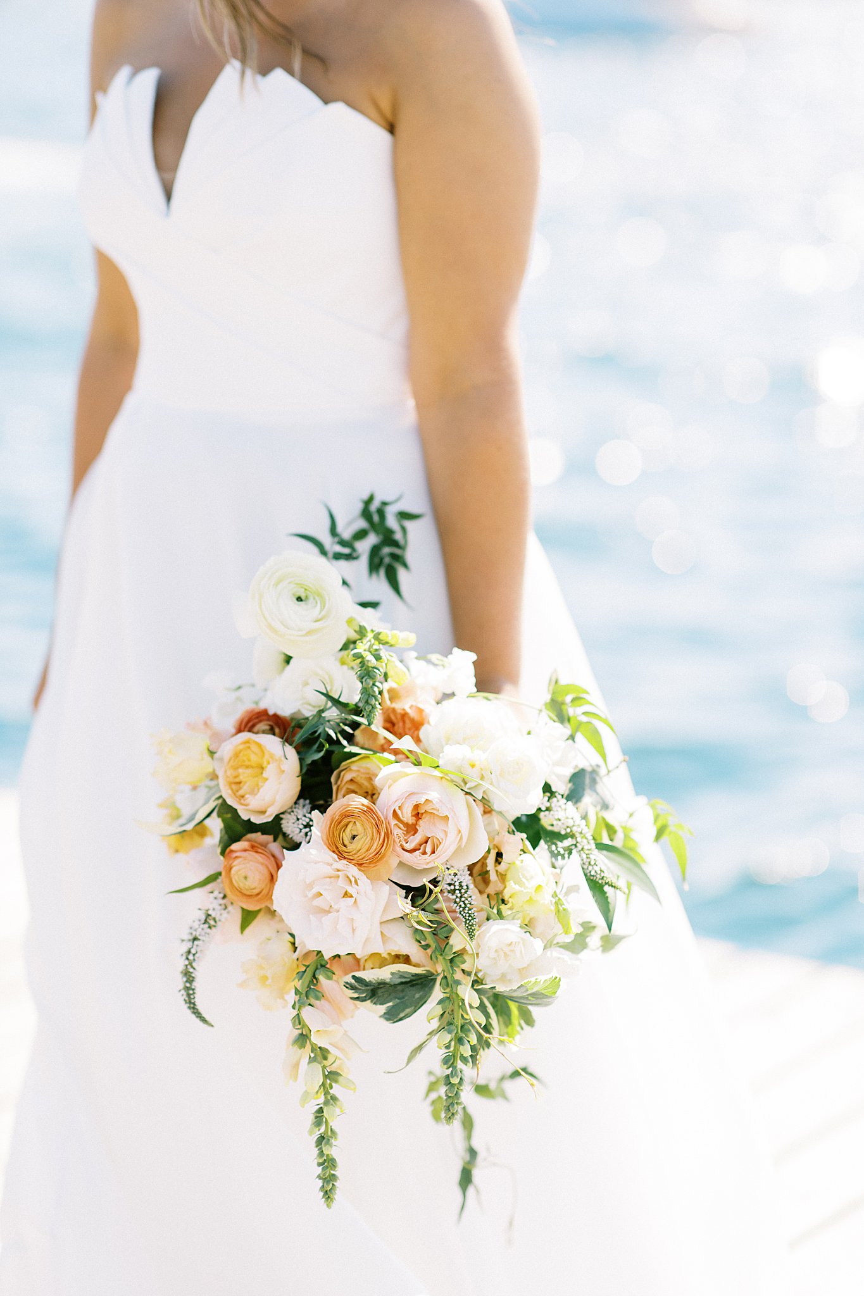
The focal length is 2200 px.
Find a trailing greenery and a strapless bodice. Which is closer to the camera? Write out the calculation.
Trailing greenery: pixel (320, 1076), depth ≈ 162.3 cm
Strapless bodice: pixel (254, 250), depth ≈ 192.7 cm
Comparison: 162.3 < 192.7
Closer: trailing greenery
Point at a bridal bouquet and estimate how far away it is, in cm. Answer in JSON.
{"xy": [394, 833], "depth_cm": 157.3}
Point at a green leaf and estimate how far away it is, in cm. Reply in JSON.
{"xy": [394, 991], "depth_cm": 160.4}
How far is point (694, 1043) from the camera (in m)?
2.063
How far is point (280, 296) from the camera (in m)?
1.947
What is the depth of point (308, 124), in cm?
188.1
